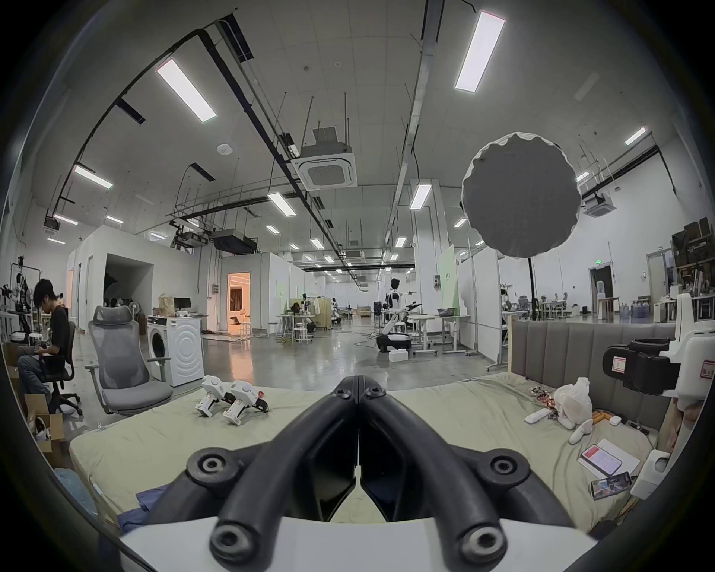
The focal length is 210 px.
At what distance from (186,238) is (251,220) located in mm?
3049

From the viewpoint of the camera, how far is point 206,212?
4811mm

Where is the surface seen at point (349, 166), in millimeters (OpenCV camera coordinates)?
(-144, -2007, 3161)

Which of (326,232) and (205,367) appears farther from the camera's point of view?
(326,232)

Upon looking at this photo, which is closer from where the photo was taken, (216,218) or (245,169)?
(245,169)

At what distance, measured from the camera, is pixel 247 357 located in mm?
3858

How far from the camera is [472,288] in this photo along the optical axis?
3.531 m

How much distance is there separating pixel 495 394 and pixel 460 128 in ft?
18.721

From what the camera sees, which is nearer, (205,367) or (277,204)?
(205,367)

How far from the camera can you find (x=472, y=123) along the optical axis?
360.5cm

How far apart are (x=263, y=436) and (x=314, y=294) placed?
296.53 inches

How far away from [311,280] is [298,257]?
47.61 inches

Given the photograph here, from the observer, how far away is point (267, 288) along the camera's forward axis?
23.364ft

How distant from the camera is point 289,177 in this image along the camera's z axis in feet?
12.638

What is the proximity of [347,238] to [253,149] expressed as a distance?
5393 mm

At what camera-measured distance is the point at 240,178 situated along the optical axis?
564.3 centimetres

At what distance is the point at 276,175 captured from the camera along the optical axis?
5706 mm

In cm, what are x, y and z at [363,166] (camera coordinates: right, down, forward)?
(15.7, -365.8, 578.8)

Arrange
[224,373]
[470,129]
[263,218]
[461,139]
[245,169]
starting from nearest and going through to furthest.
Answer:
[224,373] < [470,129] < [461,139] < [245,169] < [263,218]

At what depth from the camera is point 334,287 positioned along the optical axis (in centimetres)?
816.6

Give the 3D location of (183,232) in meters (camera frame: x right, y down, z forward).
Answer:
(-6.221, -1.912, 5.702)

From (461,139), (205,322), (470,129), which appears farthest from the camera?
(205,322)

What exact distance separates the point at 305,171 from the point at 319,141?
7.544ft
